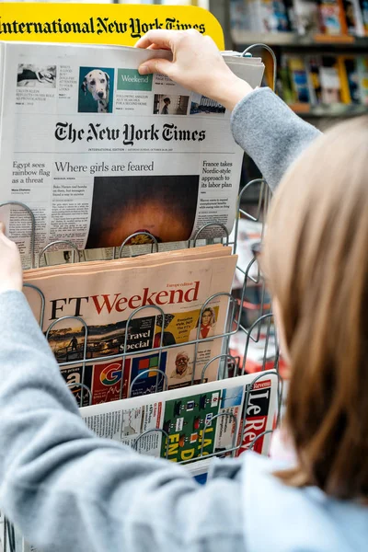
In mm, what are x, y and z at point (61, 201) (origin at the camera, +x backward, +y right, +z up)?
(-702, -141, 85)

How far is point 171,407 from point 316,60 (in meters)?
2.27

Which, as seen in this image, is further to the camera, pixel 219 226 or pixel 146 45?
pixel 219 226

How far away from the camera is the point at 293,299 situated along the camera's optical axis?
1.41ft

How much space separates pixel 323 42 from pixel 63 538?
231 centimetres

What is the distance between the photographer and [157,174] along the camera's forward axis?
2.46 feet

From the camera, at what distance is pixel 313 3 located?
2.44 meters

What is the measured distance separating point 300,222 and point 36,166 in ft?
1.18

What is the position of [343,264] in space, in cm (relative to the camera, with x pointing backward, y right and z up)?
(-40, 10, 1)

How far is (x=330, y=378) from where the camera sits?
0.43m

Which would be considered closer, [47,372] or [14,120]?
[47,372]

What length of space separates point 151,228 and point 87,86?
19 cm

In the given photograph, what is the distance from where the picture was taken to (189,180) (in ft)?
2.54

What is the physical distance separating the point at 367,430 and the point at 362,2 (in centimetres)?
253

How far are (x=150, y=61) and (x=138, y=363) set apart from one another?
14.5 inches

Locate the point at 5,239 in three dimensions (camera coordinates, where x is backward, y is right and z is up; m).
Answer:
(-0.67, -0.20, 0.04)

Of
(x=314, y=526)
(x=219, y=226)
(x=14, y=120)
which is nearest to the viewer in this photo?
(x=314, y=526)

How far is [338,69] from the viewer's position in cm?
268

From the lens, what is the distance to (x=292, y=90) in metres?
2.60

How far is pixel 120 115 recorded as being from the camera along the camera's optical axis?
698 millimetres

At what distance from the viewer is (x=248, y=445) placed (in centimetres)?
88

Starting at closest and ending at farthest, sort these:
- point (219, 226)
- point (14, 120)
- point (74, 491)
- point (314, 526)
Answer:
1. point (314, 526)
2. point (74, 491)
3. point (14, 120)
4. point (219, 226)

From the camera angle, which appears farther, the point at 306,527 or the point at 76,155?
the point at 76,155
